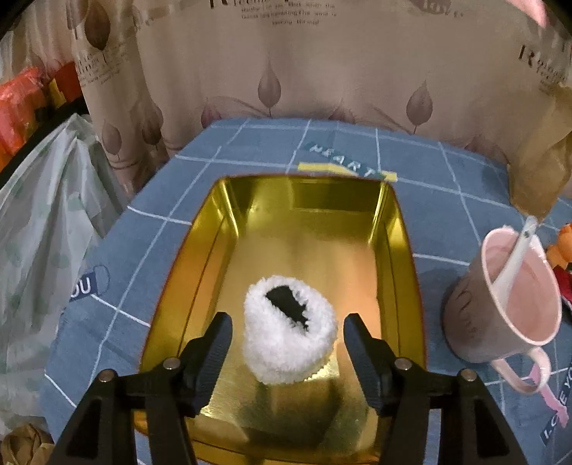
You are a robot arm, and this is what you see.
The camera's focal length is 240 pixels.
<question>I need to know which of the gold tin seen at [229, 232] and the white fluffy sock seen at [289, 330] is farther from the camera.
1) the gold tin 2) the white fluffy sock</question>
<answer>1) the gold tin</answer>
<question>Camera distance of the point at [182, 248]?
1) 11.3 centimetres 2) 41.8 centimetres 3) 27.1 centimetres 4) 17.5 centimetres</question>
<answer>4) 17.5 centimetres</answer>
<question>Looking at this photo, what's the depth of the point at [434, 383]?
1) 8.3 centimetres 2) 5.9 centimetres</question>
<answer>2) 5.9 centimetres</answer>
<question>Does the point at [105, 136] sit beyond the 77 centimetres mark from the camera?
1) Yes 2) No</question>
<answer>2) No</answer>
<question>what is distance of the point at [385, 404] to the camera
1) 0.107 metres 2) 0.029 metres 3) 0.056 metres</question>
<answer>3) 0.056 metres</answer>
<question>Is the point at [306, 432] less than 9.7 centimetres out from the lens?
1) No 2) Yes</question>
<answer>1) No</answer>
